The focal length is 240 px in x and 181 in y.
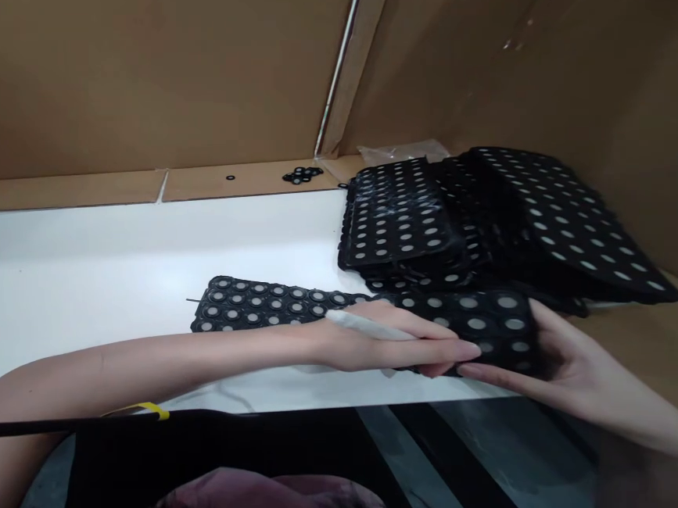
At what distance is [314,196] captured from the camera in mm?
449

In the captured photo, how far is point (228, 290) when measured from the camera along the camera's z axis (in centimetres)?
27.1

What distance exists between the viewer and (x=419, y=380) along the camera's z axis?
0.264 m

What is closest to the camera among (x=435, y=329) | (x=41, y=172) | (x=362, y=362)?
(x=362, y=362)

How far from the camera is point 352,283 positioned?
0.332 m

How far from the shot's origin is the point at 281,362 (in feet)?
0.616

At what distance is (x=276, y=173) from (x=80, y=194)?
40.4 cm

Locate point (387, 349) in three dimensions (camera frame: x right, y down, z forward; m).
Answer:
(0.030, 0.088, 0.206)

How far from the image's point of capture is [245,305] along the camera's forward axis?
26.5 centimetres

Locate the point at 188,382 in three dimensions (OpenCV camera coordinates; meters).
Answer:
(-0.104, 0.129, 0.161)

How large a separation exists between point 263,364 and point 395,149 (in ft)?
1.987

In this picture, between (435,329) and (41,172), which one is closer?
(435,329)

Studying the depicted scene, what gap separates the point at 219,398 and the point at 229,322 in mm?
84

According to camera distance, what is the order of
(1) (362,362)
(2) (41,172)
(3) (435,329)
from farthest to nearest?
(2) (41,172)
(3) (435,329)
(1) (362,362)

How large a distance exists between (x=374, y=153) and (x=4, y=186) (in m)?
0.789

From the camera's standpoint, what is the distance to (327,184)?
1.644 feet

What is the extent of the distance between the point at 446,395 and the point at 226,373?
0.603 feet

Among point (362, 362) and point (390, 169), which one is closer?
point (362, 362)

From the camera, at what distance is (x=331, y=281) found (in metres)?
0.324

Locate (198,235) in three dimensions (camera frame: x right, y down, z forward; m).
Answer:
(-0.190, -0.034, 0.311)

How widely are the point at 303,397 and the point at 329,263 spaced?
192mm

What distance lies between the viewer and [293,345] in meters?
0.191
